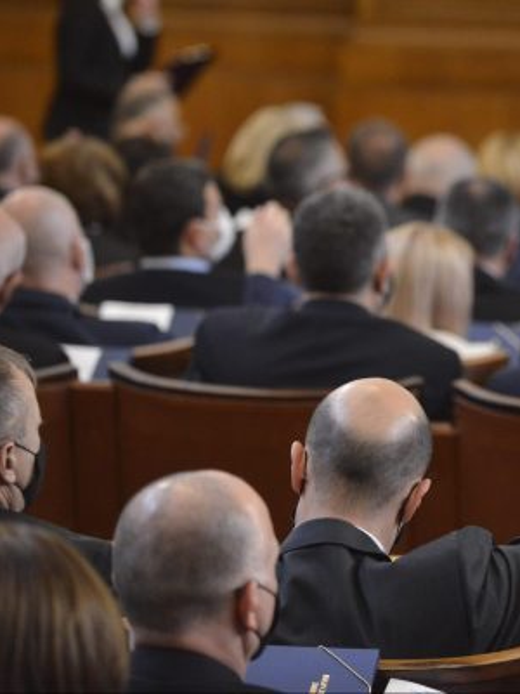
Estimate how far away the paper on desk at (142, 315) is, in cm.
1038.8
